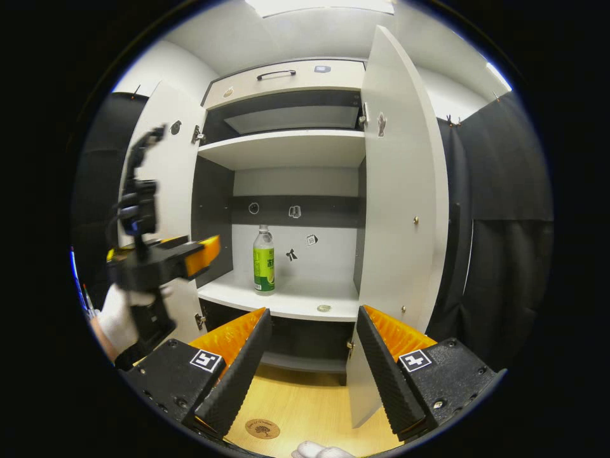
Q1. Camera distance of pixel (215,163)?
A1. 576 mm

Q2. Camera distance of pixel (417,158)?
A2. 156 mm

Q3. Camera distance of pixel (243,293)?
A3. 492 mm

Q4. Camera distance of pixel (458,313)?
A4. 796 mm

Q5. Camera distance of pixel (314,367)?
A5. 371 mm

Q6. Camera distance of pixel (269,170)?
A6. 703 mm

